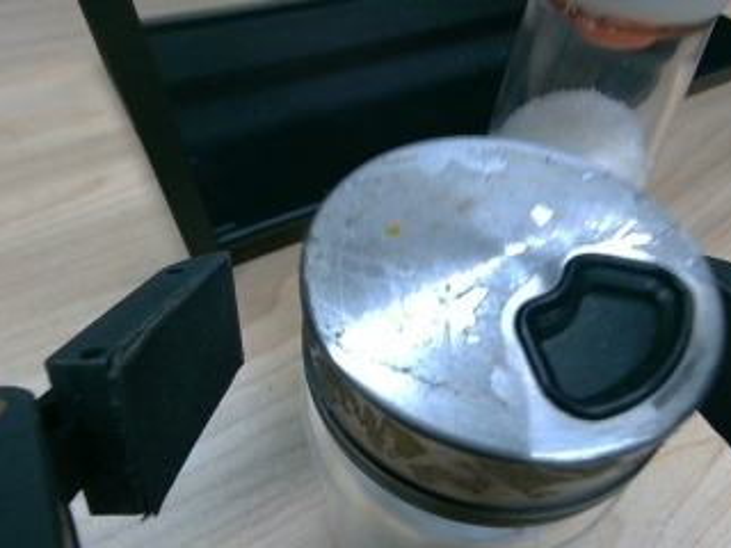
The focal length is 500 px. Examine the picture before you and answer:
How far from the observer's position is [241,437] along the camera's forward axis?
0.509 ft

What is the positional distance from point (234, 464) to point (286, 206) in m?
0.092

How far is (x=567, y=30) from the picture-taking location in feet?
0.456

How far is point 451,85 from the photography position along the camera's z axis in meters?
0.250

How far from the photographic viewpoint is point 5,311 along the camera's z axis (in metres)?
0.184

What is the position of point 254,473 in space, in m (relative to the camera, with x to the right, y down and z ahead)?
(-0.032, 0.059, 0.148)

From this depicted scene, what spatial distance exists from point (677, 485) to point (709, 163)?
0.558ft

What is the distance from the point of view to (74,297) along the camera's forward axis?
188 millimetres

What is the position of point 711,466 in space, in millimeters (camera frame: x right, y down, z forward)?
(111, 62, 149)

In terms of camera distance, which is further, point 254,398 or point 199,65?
point 199,65

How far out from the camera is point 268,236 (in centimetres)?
19.0

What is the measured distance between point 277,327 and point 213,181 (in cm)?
6.4

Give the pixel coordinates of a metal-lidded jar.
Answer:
(501, 311)

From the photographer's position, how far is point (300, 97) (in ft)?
0.784

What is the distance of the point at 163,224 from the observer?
212 mm

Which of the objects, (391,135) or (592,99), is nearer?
(592,99)

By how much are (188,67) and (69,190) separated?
0.279ft
